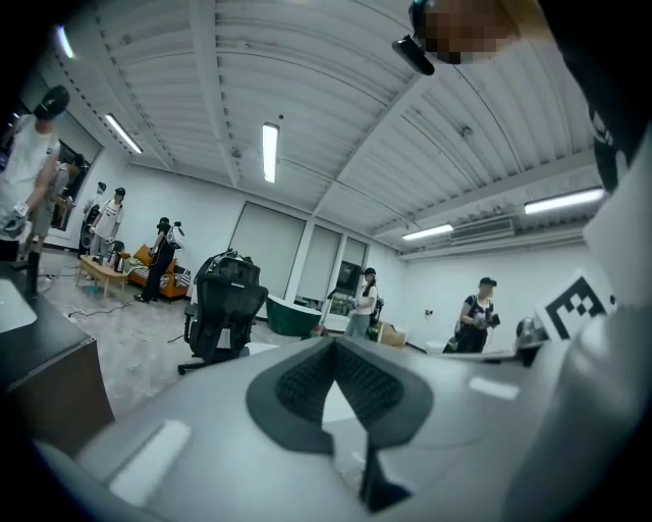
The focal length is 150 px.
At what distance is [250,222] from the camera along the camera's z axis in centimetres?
315.2

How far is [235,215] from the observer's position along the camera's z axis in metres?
2.997

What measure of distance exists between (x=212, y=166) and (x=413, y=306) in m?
5.870

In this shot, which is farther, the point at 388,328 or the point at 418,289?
the point at 418,289

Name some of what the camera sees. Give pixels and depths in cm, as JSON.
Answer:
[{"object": "black office chair", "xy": [224, 305], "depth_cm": 93.4}]

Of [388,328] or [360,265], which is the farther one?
[360,265]

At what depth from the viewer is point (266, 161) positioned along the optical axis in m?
1.783

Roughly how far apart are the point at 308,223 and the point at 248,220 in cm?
138.3

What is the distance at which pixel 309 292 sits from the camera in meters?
3.575

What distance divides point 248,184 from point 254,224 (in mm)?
908

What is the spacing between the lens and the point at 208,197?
2.753m

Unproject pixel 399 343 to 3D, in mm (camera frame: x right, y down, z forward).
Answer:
(1512, 1775, 2903)

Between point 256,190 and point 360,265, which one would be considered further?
point 360,265

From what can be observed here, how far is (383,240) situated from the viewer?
403.3 cm

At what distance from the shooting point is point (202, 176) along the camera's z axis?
253.6cm

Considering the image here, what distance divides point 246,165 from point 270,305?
2.605 meters

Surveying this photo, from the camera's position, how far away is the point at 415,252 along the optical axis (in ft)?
12.961

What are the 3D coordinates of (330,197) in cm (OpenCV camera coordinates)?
(2.3, -127.2, 294.4)
